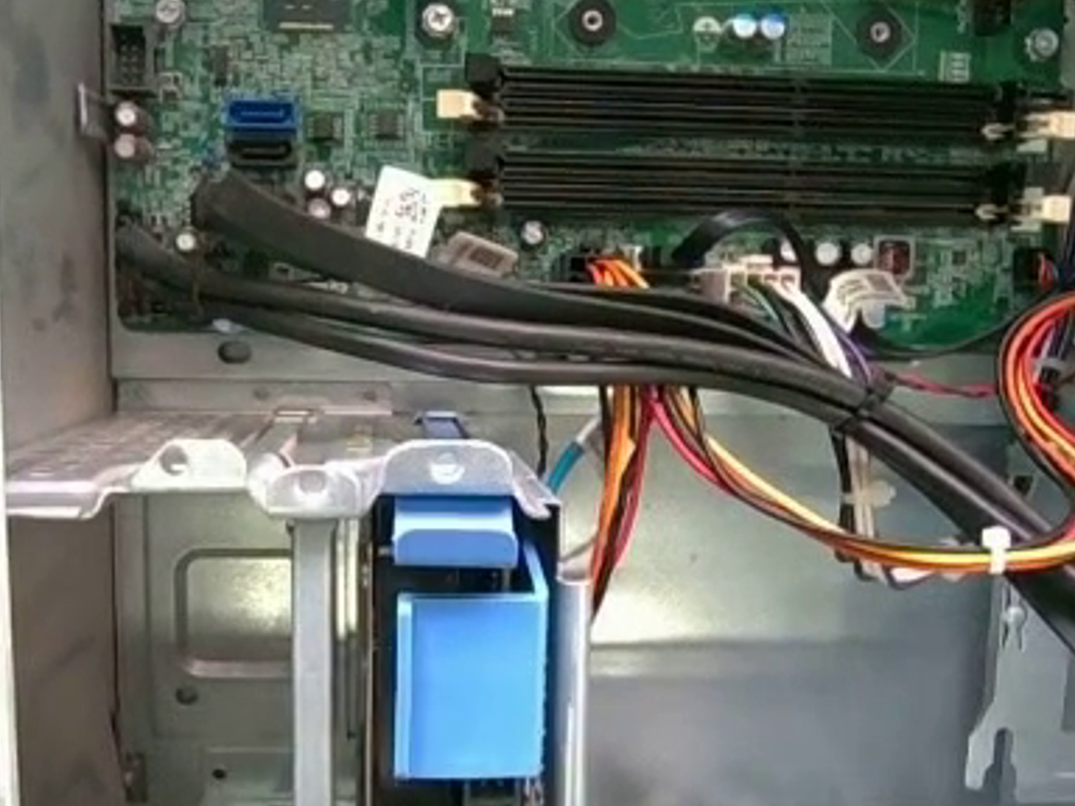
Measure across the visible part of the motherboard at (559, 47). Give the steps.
True size: about 24.0 cm
Edges: (110, 27), (1055, 70)
Size in pixels = sqrt((1055 - 110)^2 + (70 - 27)^2) = 946 px
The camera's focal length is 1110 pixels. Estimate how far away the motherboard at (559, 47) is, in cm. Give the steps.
Distance = focal length * true size / size in pixels = 1110 * 24.0 / 946 = 28.2 cm
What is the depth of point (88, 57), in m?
0.258
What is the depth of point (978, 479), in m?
0.227
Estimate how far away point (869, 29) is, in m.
0.282
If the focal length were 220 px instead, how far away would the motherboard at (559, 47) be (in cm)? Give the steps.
Distance = focal length * true size / size in pixels = 220 * 24.0 / 946 = 5.6 cm
